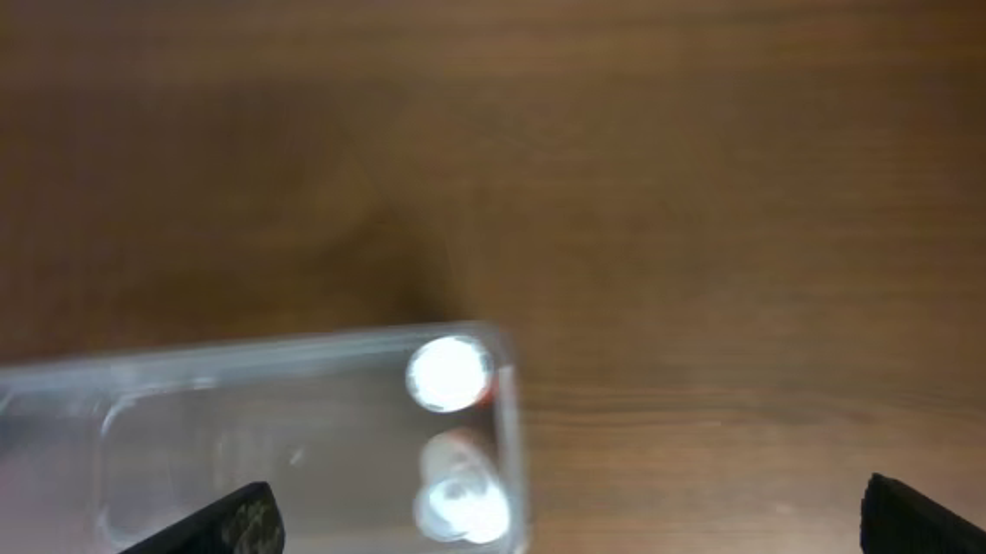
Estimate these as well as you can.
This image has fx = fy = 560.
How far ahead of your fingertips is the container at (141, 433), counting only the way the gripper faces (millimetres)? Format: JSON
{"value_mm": 251}

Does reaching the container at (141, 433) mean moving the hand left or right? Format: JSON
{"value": "left"}

